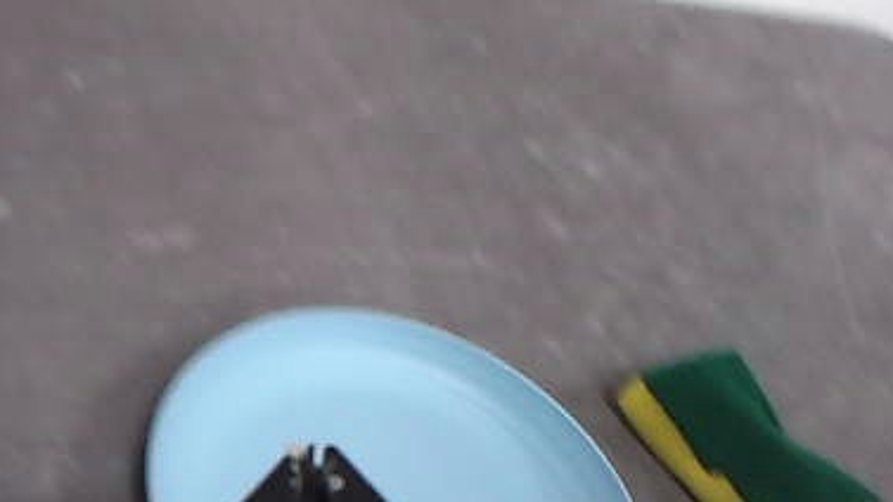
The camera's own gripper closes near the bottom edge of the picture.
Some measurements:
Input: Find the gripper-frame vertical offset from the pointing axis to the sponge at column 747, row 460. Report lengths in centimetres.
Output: 17.0 cm down
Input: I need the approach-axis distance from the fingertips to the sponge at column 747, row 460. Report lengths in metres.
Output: around 0.293 m
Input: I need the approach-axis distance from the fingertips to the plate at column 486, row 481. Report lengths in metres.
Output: around 0.271 m
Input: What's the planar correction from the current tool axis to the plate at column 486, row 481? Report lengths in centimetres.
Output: 7.2 cm to the right; 16.8 cm down
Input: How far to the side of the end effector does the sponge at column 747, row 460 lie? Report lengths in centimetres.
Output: 18.7 cm to the right
